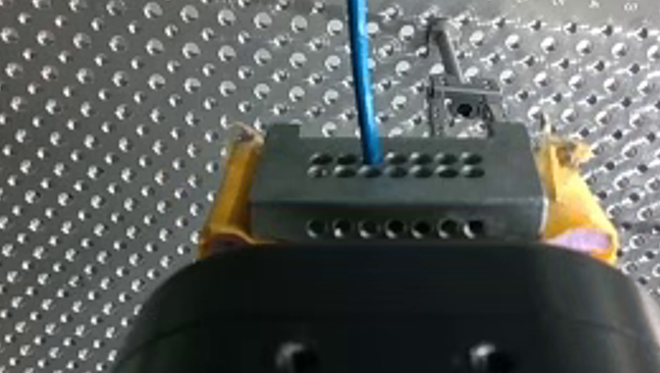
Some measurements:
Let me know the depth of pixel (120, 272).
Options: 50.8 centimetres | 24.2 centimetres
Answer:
50.8 centimetres
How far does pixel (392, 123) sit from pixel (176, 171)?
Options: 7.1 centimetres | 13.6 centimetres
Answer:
13.6 centimetres
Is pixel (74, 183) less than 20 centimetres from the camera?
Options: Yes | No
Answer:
No
